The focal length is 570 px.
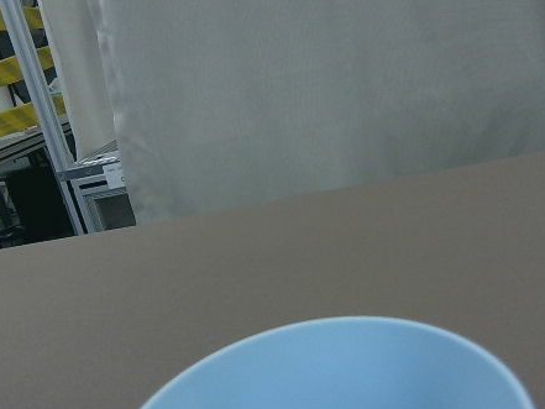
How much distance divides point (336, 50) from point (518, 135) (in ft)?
1.190

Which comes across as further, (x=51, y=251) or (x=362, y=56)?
(x=362, y=56)

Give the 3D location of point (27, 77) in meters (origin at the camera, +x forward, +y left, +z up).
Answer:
(1.155, 0.485, 0.253)

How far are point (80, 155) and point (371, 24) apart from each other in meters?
0.712

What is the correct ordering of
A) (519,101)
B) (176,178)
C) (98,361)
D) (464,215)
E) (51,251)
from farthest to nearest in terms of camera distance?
(176,178) → (519,101) → (51,251) → (464,215) → (98,361)

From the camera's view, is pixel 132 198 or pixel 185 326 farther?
pixel 132 198

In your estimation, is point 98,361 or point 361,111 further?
point 361,111

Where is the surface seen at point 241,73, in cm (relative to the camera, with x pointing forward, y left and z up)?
(106.3, 5.7, 24.0)

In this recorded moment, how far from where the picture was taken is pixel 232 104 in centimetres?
107.9

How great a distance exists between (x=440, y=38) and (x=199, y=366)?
97.4cm

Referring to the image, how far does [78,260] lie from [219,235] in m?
0.129

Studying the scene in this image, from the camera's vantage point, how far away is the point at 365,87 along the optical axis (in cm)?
104.9

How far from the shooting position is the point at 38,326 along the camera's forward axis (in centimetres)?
38.5

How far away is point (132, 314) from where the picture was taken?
370 mm

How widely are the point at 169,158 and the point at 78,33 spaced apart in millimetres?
381

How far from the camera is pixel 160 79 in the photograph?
1.085m

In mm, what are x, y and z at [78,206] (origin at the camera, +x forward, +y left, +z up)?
(1221, 409, -5)

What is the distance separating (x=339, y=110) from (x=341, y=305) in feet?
2.574

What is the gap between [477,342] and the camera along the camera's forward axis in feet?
0.838

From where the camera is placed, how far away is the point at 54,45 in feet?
4.109

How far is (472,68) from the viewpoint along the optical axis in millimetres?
1021

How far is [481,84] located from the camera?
1.026 metres

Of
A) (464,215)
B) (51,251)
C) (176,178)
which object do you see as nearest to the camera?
(464,215)
